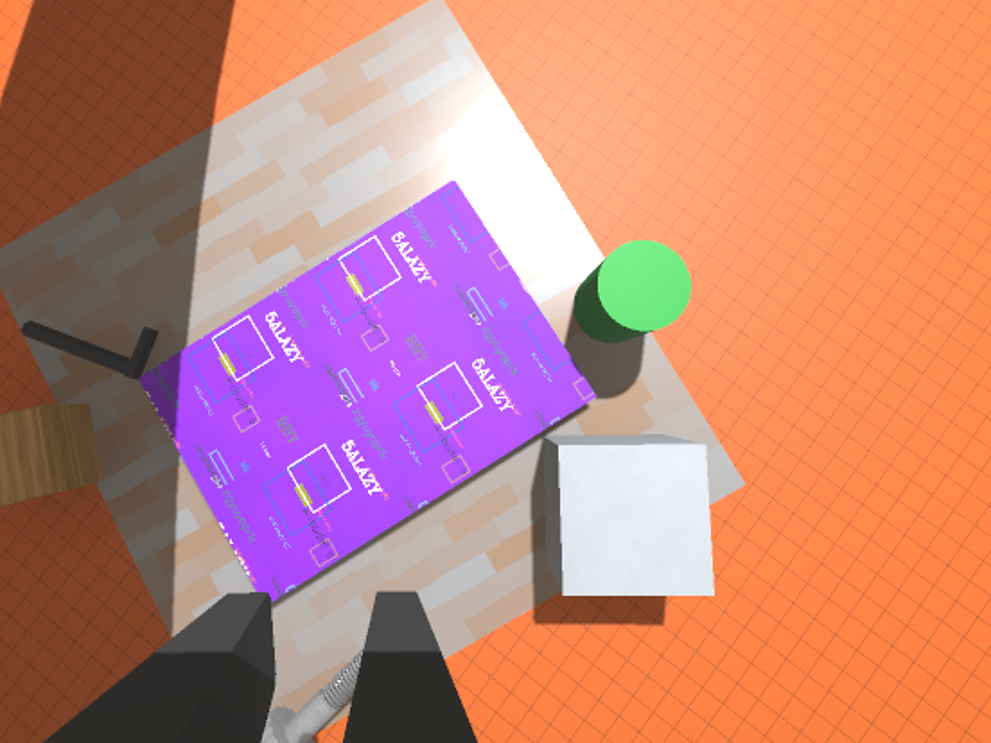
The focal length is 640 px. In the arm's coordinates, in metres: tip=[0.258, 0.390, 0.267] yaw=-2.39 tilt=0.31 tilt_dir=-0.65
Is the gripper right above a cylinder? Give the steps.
Cylinder: pixel (632, 293)
Going straight down, the gripper lands at: (433, 460)
Offset right in the picture ≈ 0.081 m
Offset up in the picture ≈ 0.069 m
Picture right, in the arm's axes = (cos(yaw), sin(yaw)) = (cos(-2.39), sin(-2.39)) = (-0.731, -0.683)
Picture up, in the arm's axes = (-sin(yaw), cos(yaw)) = (0.683, -0.731)
Move = offset right * picture right + offset up * picture up = 0.081 * (-0.731, -0.683) + 0.069 * (0.683, -0.731) = (-0.012, -0.106) m
Goal = tip + move = (0.258, 0.390) + (-0.012, -0.106) = (0.246, 0.284) m
Length of the move = sqrt((-0.012)^2 + (-0.106)^2) = 0.107 m
Lined up (within 0.02 m)? 0.107 >= 0.02, so no
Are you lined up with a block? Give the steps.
Block: pixel (627, 515)
Going straight down, the gripper lands at: (433, 460)
Offset right in the picture ≈ 0.078 m
Offset up in the picture ≈ -0.016 m
Picture right, in the arm's axes = (cos(yaw), sin(yaw)) = (cos(-2.39), sin(-2.39)) = (-0.731, -0.683)
Picture up, in the arm's axes = (-sin(yaw), cos(yaw)) = (0.683, -0.731)
Move = offset right * picture right + offset up * picture up = 0.078 * (-0.731, -0.683) + (-0.016) * (0.683, -0.731) = (-0.068, -0.042) m
Goal = tip + move = (0.258, 0.390) + (-0.068, -0.042) = (0.190, 0.348) m
Length of the move = sqrt((-0.068)^2 + (-0.042)^2) = 0.080 m
Lined up (within 0.02 m)? 0.080 >= 0.02, so no
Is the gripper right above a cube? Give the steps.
Cube: pixel (27, 454)
Going straight down, the gripper lands at: (433, 460)
Offset right in the picture ≈ -0.176 m
Offset up in the picture ≈ 0.006 m
Picture right, in the arm's axes = (cos(yaw), sin(yaw)) = (cos(-2.39), sin(-2.39)) = (-0.731, -0.683)
Picture up, in the arm's axes = (-sin(yaw), cos(yaw)) = (0.683, -0.731)
Move = offset right * picture right + offset up * picture up = -0.176 * (-0.731, -0.683) + 0.006 * (0.683, -0.731) = (0.133, 0.116) m
Goal = tip + move = (0.258, 0.390) + (0.133, 0.116) = (0.391, 0.506) m
Length of the move = sqrt(0.133^2 + 0.116^2) = 0.176 m
Lined up (within 0.02 m)? 0.176 >= 0.02, so no
